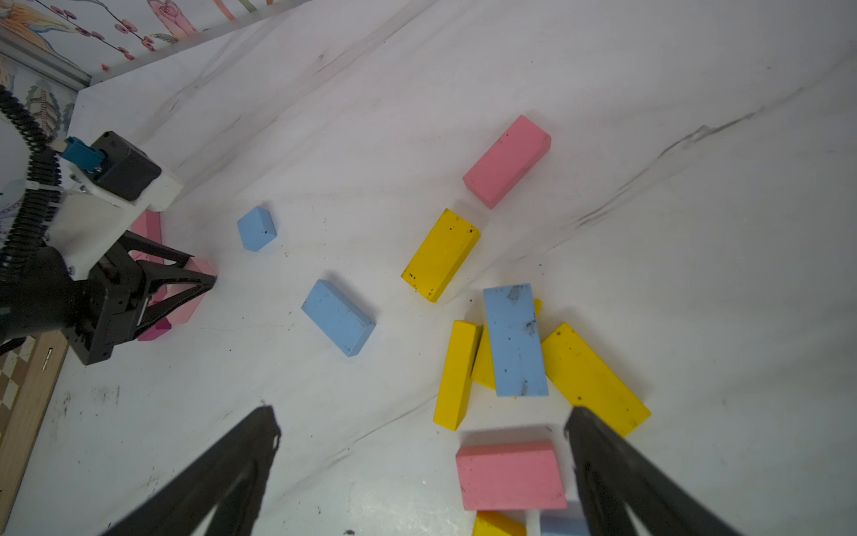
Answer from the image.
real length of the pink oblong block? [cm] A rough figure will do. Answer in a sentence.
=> I make the pink oblong block about 6 cm.
